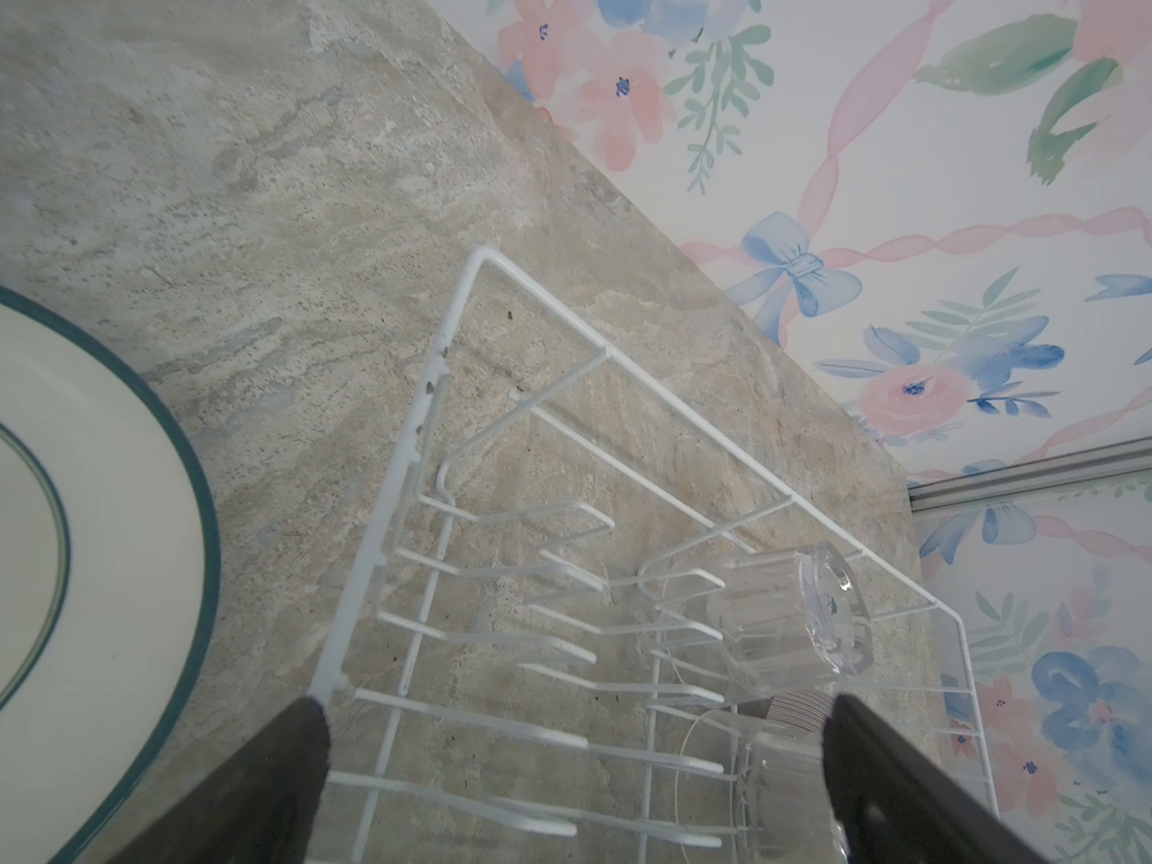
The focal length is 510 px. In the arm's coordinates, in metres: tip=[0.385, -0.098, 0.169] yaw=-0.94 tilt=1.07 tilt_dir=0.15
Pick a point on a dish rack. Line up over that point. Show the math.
Dish rack: at (545, 638)
Where the gripper would land: (314, 704)
Error right in the picture ≈ 0.108 m
Error up in the picture ≈ 0.026 m
Picture right, in the arm's axes = (cos(yaw), sin(yaw)) = (cos(-0.94), sin(-0.94)) = (0.590, -0.808)
Picture up, in the arm's axes = (-sin(yaw), cos(yaw)) = (0.808, 0.590)
Move = error right × picture right + error up × picture up = 0.108 × (0.590, -0.808) + 0.026 × (0.808, 0.590) = (0.085, -0.072) m
Target = tip + move = (0.385, -0.098) + (0.085, -0.072) = (0.470, -0.170) m
Distance to move = √(0.085² + (-0.072)²) = 0.111 m
Lined up already (within 0.02 m)? 0.111 ≥ 0.02, so no
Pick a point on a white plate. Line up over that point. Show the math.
White plate: at (36, 521)
Where the gripper would land: (314, 704)
Error right in the picture ≈ -0.094 m
Error up in the picture ≈ 0.051 m
Picture right, in the arm's axes = (cos(yaw), sin(yaw)) = (cos(-0.94), sin(-0.94)) = (0.590, -0.808)
Picture up, in the arm's axes = (-sin(yaw), cos(yaw)) = (0.808, 0.590)
Move = error right × picture right + error up × picture up = -0.094 × (0.590, -0.808) + 0.051 × (0.808, 0.590) = (-0.014, 0.106) m
Target = tip + move = (0.385, -0.098) + (-0.014, 0.106) = (0.371, 0.008) m
Distance to move = √((-0.014)² + 0.106²) = 0.107 m
Lined up already (within 0.02 m)? 0.107 ≥ 0.02, so no
